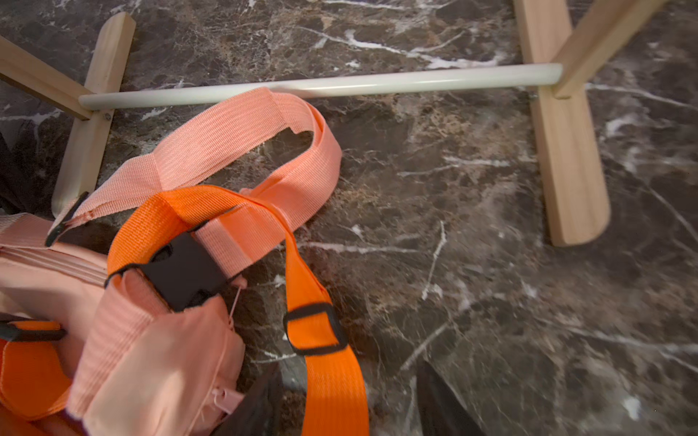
Prompt: If I widen the canvas only on the side where the peach strap at <234, 135> lies relative to the gripper, do I extend the left or right edge?
Response: Left

Prompt: After a pan to centre the peach strap at <234, 135> that goes twice as far as needed, on which side of centre does the peach strap at <234, 135> end up, right or left?
Response: Right

